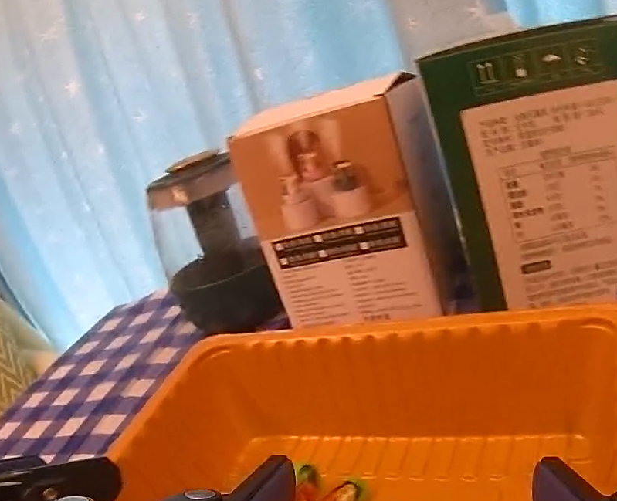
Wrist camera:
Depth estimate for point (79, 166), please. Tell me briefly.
Depth: 1.011 metres.
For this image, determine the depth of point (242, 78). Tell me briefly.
The depth is 0.771 metres.
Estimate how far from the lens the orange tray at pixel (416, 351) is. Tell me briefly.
It's roughly 0.297 metres from the lens.
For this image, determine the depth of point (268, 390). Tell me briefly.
The camera is 0.352 metres from point (268, 390).
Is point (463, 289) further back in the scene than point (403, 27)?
no
